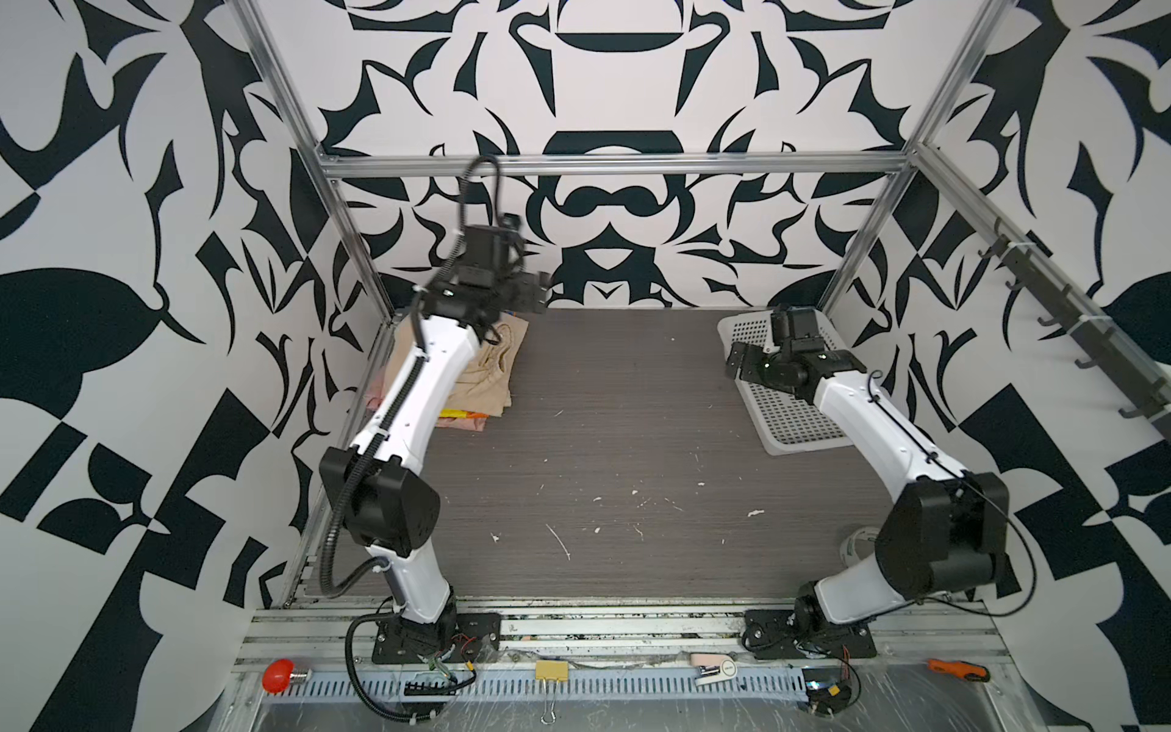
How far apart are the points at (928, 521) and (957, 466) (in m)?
0.08
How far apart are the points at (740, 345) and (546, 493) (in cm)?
47.1
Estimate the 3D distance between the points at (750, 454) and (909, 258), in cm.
52.8
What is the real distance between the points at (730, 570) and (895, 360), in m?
0.59
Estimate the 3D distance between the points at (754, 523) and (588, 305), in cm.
68.4
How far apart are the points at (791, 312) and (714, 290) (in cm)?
57.7
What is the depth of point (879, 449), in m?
0.52
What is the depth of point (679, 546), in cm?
85.2
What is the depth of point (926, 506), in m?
0.44
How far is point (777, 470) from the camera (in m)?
0.95
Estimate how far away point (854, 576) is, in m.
0.58
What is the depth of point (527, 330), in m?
1.11
